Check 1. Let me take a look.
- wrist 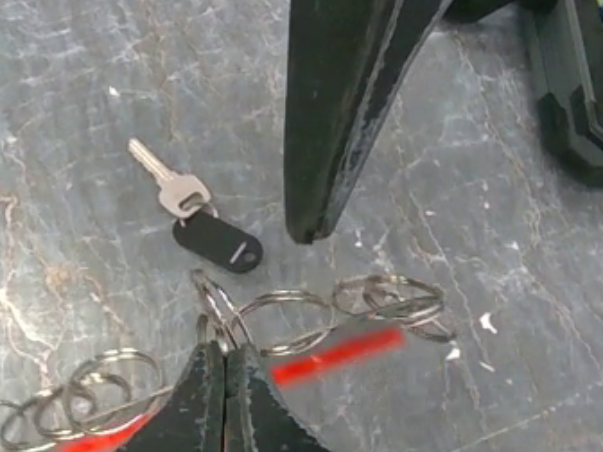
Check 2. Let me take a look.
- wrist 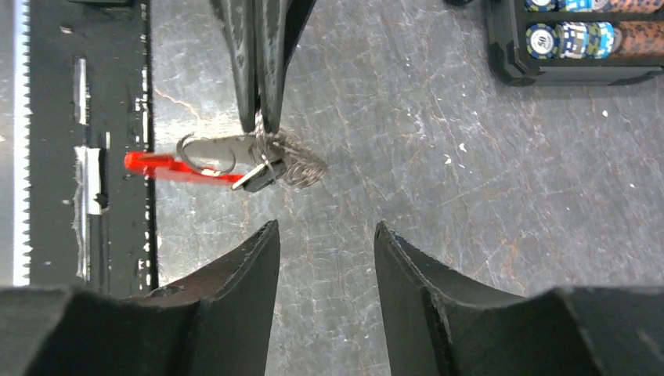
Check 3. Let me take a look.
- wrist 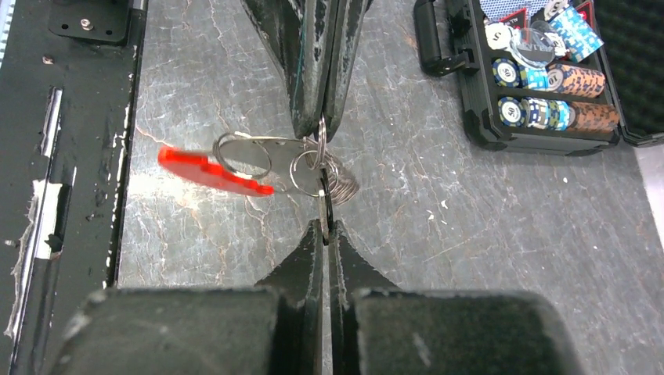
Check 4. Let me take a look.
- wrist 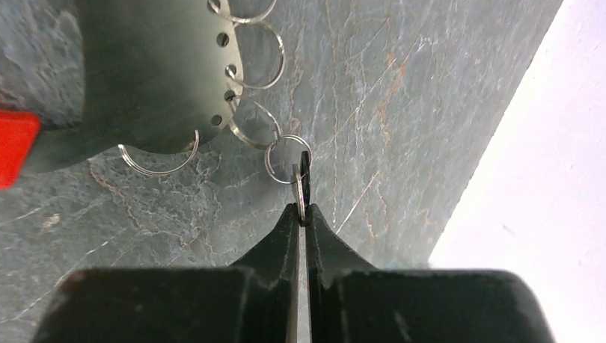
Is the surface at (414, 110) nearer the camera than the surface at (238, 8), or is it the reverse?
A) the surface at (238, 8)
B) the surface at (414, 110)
A
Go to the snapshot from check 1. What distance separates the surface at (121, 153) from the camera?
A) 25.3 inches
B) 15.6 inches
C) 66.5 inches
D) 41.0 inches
B
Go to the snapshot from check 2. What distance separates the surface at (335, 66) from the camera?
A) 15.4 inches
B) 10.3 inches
A
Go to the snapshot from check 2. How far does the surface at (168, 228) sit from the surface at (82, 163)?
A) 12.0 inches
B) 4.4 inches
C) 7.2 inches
B
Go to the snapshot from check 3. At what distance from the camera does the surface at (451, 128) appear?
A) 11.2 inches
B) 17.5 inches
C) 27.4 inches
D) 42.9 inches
B
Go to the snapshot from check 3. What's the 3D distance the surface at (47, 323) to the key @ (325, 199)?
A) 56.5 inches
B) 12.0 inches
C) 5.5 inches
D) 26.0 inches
B
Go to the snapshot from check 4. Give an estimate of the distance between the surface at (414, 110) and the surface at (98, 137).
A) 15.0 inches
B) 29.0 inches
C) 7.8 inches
C
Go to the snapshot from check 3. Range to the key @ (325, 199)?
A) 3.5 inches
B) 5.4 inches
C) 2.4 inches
B
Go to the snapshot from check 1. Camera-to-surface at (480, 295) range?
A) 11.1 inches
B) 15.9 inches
B
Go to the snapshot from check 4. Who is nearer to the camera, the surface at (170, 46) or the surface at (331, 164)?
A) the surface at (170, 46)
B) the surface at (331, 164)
A
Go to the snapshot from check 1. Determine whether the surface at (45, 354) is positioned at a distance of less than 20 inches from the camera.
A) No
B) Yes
B
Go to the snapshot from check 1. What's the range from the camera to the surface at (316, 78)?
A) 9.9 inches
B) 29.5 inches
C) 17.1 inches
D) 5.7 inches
D
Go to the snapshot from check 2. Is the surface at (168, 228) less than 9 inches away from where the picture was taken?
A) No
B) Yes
A
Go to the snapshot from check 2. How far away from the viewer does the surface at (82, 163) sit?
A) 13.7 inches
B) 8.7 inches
A
